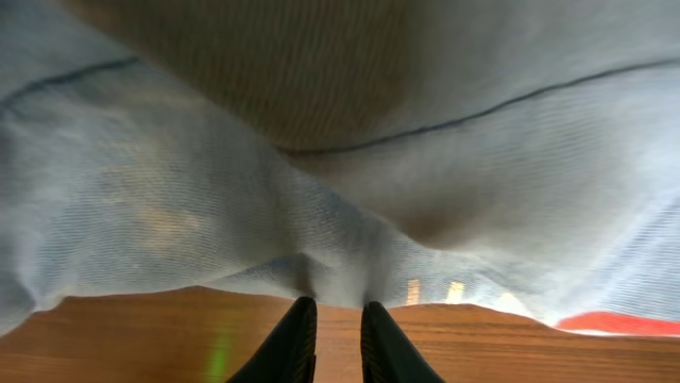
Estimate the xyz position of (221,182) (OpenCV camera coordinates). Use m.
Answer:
(-0.033, -0.003, 0.095)

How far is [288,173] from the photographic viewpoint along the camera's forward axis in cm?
9.6

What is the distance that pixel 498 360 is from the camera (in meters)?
0.16

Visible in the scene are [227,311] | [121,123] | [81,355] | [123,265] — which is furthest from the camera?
[81,355]

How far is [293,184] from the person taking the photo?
0.10 meters

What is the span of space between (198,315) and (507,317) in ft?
0.40

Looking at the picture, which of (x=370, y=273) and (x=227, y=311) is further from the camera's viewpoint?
(x=227, y=311)

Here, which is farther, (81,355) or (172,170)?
(81,355)

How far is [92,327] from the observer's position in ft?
0.48

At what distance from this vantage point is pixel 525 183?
0.295 feet

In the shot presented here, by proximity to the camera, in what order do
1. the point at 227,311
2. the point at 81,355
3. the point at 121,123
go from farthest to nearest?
1. the point at 81,355
2. the point at 227,311
3. the point at 121,123

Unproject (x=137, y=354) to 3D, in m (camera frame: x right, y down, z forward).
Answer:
(-0.097, 0.077, 0.163)

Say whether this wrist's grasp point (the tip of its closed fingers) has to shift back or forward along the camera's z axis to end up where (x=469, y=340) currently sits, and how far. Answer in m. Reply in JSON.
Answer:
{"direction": "forward", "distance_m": 0.051}

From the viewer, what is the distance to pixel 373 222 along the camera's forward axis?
0.344 feet

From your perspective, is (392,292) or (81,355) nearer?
(392,292)

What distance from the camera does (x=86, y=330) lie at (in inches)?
5.80

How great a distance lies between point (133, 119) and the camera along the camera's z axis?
3.36 inches

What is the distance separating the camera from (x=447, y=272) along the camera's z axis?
11.2 centimetres

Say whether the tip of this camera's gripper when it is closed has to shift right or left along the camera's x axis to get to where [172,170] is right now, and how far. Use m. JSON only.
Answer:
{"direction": "left", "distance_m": 0.045}

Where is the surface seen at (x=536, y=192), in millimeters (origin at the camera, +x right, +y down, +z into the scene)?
(52, 0, 91)

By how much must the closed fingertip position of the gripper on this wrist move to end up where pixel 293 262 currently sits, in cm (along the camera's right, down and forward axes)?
(-1.4, -1.2, 1.3)

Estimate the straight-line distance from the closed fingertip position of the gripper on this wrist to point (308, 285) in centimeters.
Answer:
2.1

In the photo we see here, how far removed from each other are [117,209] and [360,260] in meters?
0.07

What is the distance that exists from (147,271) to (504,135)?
0.369ft

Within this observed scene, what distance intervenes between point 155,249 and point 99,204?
0.02 m

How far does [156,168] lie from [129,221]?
2.1 cm

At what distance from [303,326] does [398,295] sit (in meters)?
0.05
